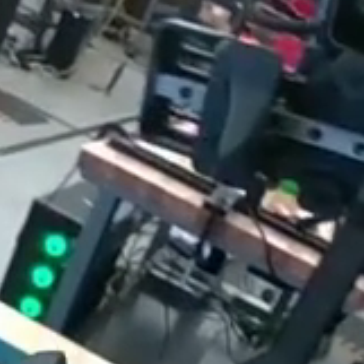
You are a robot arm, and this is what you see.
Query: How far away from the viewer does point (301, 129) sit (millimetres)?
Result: 316 mm
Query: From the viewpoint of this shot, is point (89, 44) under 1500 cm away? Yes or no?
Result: Yes
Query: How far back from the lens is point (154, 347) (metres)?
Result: 2.54 m
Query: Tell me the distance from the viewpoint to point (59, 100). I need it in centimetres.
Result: 590 cm
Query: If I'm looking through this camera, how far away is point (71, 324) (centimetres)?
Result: 217 cm
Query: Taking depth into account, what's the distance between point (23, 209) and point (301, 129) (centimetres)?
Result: 343 cm
